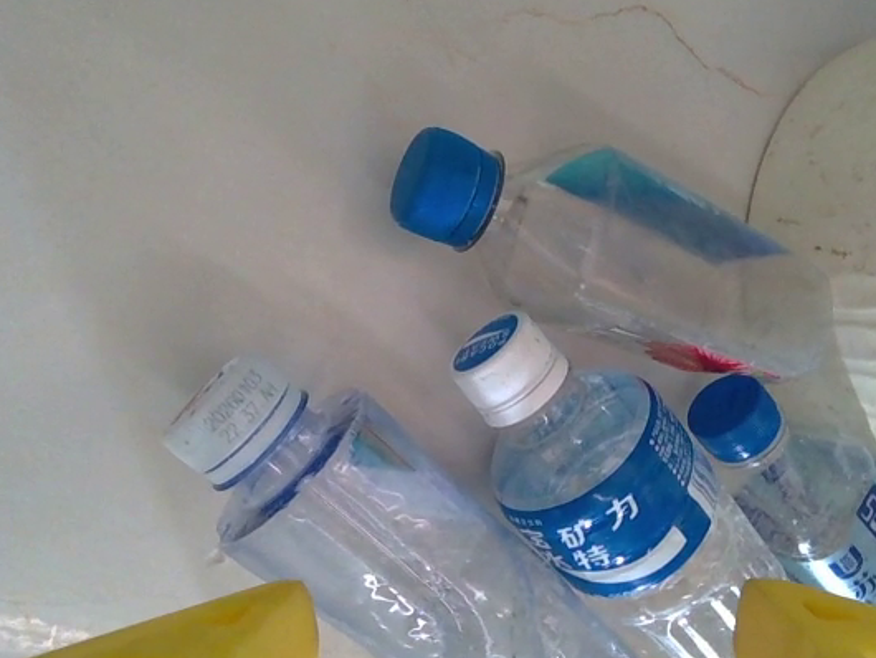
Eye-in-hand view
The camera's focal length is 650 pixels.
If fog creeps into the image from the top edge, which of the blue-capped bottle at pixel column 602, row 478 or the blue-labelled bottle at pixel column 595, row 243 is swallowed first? The blue-labelled bottle
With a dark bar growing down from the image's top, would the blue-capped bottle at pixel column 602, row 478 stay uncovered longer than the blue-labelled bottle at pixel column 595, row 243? Yes
